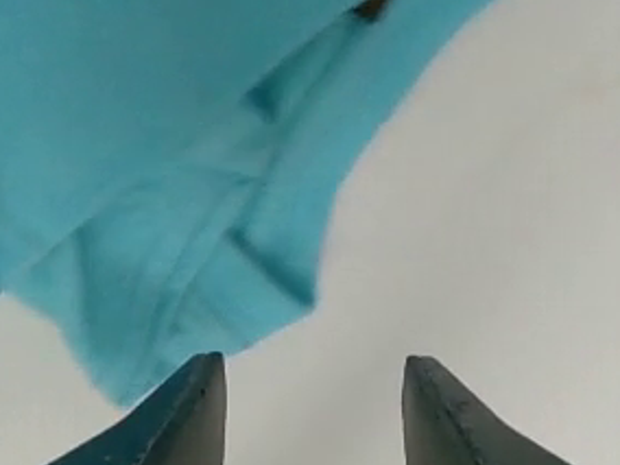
Is the surface at (328, 245) further back in the scene than the surface at (77, 129)? Return JSON.

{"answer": true}

the depth at the surface at (610, 169) (millimeters)? No need to be exact. Return JSON.

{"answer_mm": 254}

I'd like to know the distance between the surface at (77, 129) and the surface at (461, 97). Measure in millimeters. No need to be exact. Return JSON.

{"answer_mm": 99}

How far off is the surface at (551, 42) from the surface at (610, 169) (millimeters)? No need to be exact. Return JSON.

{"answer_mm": 47}

